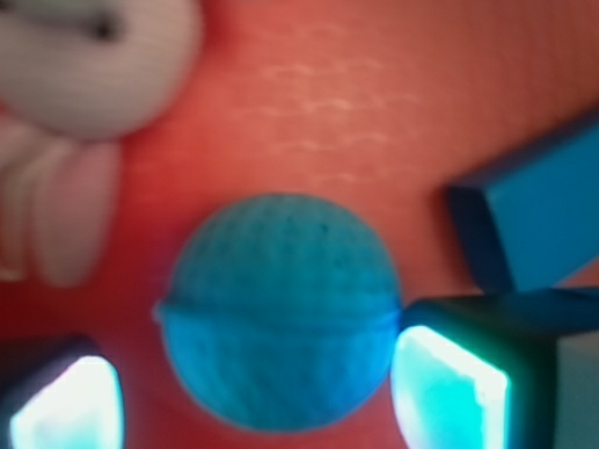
Input: In three-dimensional space, how far apart are the point at (337, 2) and the point at (312, 79), in millimeters?
Output: 19
Input: Please compute the straight-line distance between the point at (22, 318) and the point at (196, 144). Measure in millimeters.
Output: 56
Input: depth from camera for the point at (337, 2)
Measure in millimeters.
Output: 87
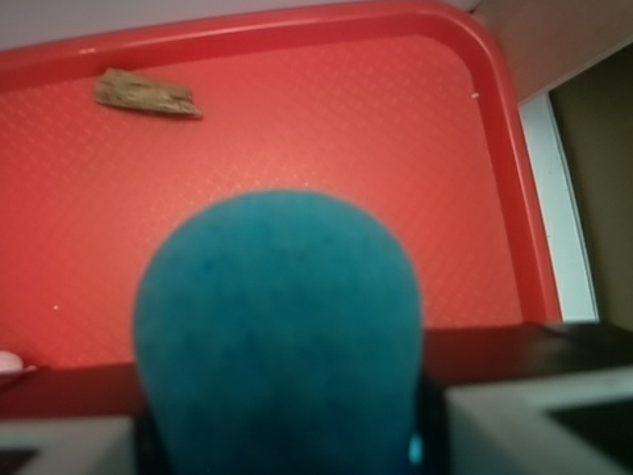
Input: In three-dimensional space, how far apart are the point at (449, 140) and the point at (582, 167), in millimeters?
Output: 91
Input: Please compute the straight-line distance between the point at (416, 21) and the point at (600, 204). Measure in millimeters.
Output: 166
Input: depth from camera for the point at (315, 138)
Measure in millimeters.
Output: 267
